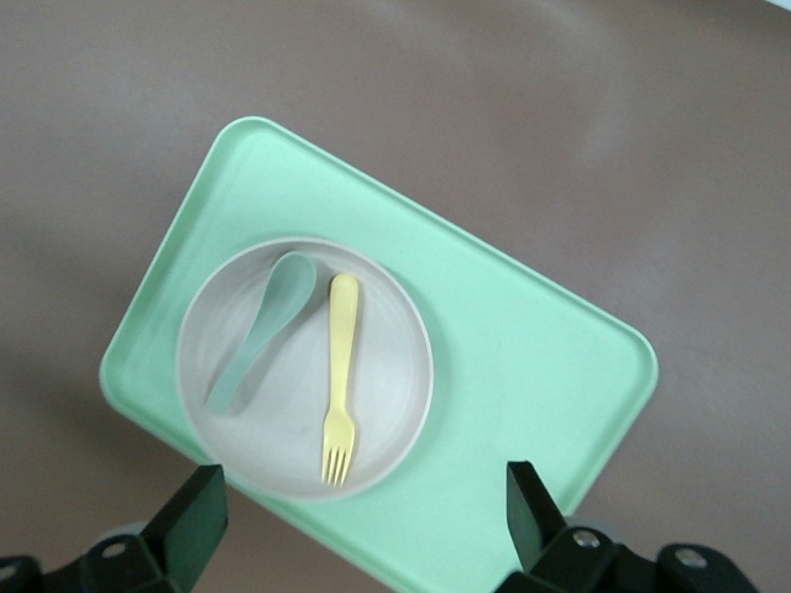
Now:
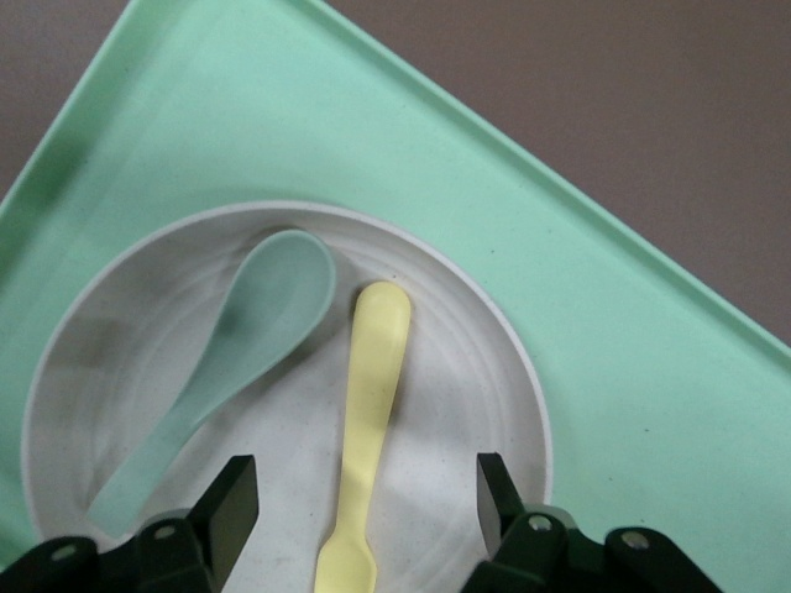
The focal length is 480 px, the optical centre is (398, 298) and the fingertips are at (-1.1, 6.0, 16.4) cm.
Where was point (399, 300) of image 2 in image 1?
[352, 283]
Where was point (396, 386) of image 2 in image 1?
[353, 328]
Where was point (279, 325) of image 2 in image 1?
[292, 302]
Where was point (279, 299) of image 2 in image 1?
[291, 288]
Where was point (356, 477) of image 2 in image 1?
[338, 379]
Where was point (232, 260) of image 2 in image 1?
[267, 269]
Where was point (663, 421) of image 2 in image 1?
[508, 337]
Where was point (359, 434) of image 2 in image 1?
[337, 354]
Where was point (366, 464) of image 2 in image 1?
[343, 371]
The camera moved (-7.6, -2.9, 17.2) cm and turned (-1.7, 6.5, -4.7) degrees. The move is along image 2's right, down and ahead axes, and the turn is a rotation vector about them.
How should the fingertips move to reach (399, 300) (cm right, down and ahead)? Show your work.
Same point in image 1: (352, 283)
Lens distortion: small
With the camera's turn undone = (352, 283) rotated by (1.7, -6.5, 4.7) degrees = (298, 262)
Shift in x = 298 - 399 = -101 px
Pixels from centre = 298 - 398 = -100 px
Depth = (focal length * move right - pixels from centre * move ahead) / shift = (480 * (-7.6) - (-100) * 17.2) / (-101) = (-3648 - (-1720)) / (-101) = -1928 / (-101) = 19.1 cm
Right of the camera = (x - centre x) * depth / focal length = (399 - 398) * 19.1 / 480 = 0.0 cm
Down from the camera = (y - centre y) * depth / focal length = (300 - 298) * 19.1 / 480 = 0.1 cm
Offset = (right, down, depth) - fingertips = (0.0, 0.1, 19.1) - (-1.1, 6.0, 16.4) = (1.1, -5.9, 2.7) cm
Between the fingers? no
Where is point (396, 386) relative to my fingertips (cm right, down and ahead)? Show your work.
Same point in image 1: (353, 328)
Lens distortion: small
With the camera's turn undone = (353, 328) rotated by (1.7, -6.5, 4.7) degrees = (296, 308)
Shift in x = 296 - 396 = -100 px
Pixels from centre = 296 - 398 = -102 px
Depth = (focal length * move right - pixels from centre * move ahead) / shift = (480 * (-7.6) - (-102) * 17.2) / (-100) = (-3648 - (-1754.4)) / (-100) = -1893.6 / (-100) = 18.9 cm
Right of the camera = (x - centre x) * depth / focal length = (396 - 398) * 18.9 / 480 = -0.1 cm
Down from the camera = (y - centre y) * depth / focal length = (386 - 298) * 18.9 / 480 = 3.5 cm
Offset = (right, down, depth) - fingertips = (-0.1, 3.5, 18.9) - (-1.1, 6.0, 16.4) = (1.0, -2.5, 2.5) cm
Between the fingers? no
